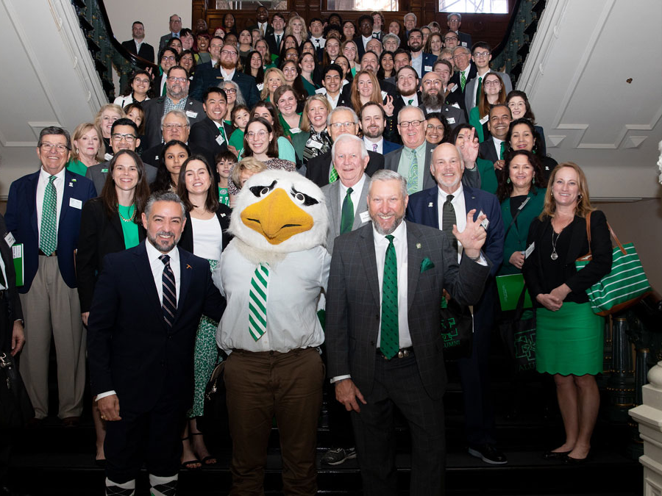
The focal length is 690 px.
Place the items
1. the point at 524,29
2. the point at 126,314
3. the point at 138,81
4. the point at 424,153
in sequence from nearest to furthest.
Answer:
the point at 126,314 < the point at 424,153 < the point at 138,81 < the point at 524,29

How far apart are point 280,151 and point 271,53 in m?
5.24

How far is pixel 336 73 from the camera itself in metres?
6.53

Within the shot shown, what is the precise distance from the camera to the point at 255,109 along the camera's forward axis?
5199 millimetres

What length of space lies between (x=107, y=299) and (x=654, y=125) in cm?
703

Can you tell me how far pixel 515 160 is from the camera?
466 cm

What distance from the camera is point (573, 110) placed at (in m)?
7.96

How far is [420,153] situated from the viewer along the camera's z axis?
4.61 m

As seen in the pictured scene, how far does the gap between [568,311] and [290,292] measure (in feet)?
5.65

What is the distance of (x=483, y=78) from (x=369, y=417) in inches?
177

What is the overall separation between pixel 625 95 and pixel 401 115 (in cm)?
422

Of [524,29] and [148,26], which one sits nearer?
[524,29]

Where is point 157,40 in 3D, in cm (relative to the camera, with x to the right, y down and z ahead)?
(-341, -406, 1338)

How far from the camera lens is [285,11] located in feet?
44.4

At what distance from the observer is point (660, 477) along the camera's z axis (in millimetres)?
3182

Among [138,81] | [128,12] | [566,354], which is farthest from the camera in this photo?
[128,12]

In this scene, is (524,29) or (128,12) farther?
(128,12)

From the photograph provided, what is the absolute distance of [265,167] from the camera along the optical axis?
4214 millimetres

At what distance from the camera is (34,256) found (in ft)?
13.6

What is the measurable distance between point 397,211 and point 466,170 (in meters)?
1.65

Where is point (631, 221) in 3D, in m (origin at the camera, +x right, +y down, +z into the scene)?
(4.31, -0.38, 10.09)

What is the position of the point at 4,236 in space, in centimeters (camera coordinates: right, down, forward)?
(-175, -6, 362)

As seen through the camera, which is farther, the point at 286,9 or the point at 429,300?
the point at 286,9
